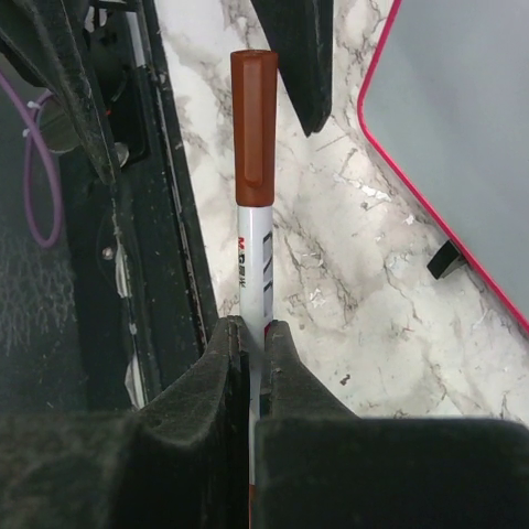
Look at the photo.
The estimated length of the brown marker cap @ (254, 63) is 1.6 inches.
To grasp the brown marker cap @ (254, 63), the gripper must open about 0.4 inches.
